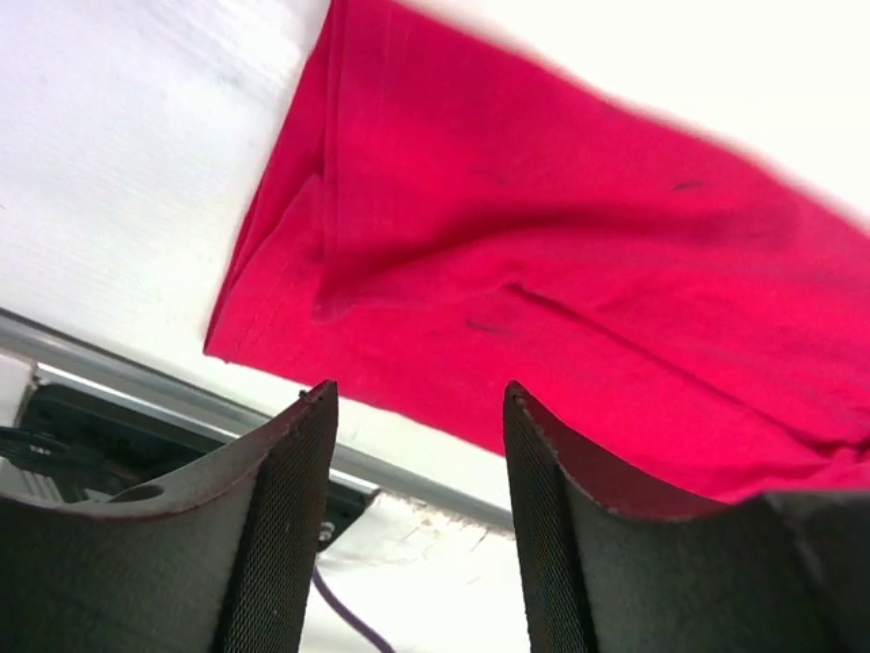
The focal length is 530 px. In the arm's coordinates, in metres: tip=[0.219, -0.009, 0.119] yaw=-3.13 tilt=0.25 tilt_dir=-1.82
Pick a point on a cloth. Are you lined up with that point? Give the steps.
Cloth: pixel (544, 245)
Spot straight below the gripper: (407, 258)
Error right in the picture ≈ 0.060 m
Error up in the picture ≈ 0.003 m
Picture right, in the arm's axes = (cos(yaw), sin(yaw)) = (cos(-3.13), sin(-3.13)) = (-1.000, -0.012)
Picture up, in the arm's axes = (-sin(yaw), cos(yaw)) = (0.012, -1.000)
Move = error right × picture right + error up × picture up = 0.060 × (-1.000, -0.012) + 0.003 × (0.012, -1.000) = (-0.060, -0.004) m
Target = tip + move = (0.219, -0.009) + (-0.060, -0.004) = (0.159, -0.013) m
Length of the move = √((-0.060)² + (-0.004)²) = 0.060 m
Lined up (within 0.02 m)? 0.060 ≥ 0.02, so no
